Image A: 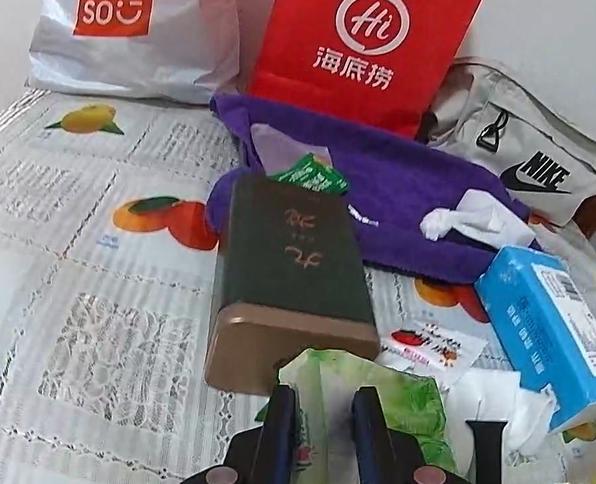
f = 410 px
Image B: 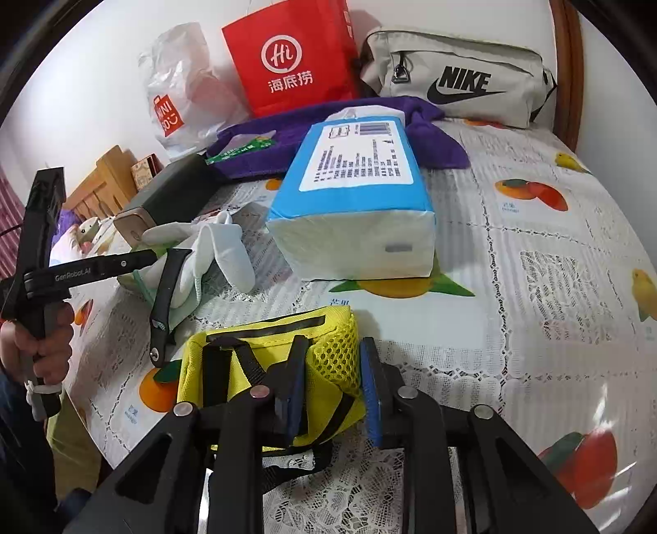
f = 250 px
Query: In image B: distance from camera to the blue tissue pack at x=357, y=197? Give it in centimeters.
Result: 12.2 cm
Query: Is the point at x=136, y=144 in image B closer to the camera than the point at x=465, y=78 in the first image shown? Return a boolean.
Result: false
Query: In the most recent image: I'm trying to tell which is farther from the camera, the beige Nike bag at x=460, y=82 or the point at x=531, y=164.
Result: the beige Nike bag at x=460, y=82
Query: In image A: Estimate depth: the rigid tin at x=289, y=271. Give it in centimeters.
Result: 20.2 cm
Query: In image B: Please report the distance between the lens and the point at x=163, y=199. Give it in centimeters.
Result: 21.7 cm
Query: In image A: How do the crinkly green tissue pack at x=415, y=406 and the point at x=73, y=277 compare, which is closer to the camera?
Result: the crinkly green tissue pack at x=415, y=406
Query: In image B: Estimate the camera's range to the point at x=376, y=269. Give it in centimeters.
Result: 14.9 cm
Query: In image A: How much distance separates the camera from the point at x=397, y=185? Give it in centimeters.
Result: 44.9 cm
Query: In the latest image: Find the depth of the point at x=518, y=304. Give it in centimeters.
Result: 12.3 cm
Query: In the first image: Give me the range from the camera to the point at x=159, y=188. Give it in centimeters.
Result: 31.9 cm
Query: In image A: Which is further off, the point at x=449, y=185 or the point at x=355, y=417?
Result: the point at x=449, y=185
